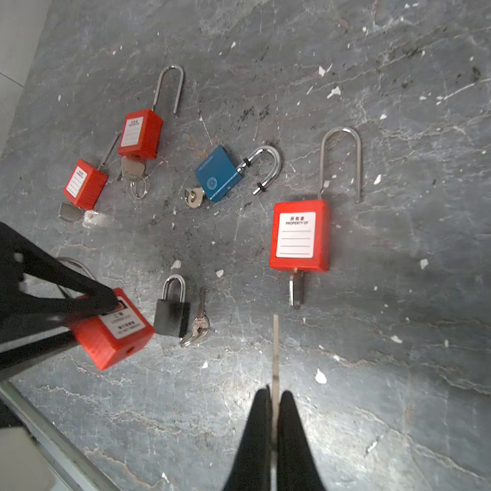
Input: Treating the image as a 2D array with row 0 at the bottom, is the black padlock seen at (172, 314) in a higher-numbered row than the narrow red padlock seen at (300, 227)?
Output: No.
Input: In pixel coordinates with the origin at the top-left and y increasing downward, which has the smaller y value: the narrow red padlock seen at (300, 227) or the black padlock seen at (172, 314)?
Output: The narrow red padlock.
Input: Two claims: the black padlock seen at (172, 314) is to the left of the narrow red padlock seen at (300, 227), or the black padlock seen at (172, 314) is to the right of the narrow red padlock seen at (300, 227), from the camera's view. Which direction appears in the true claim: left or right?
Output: Left.
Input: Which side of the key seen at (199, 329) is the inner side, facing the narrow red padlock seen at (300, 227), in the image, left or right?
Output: Right.
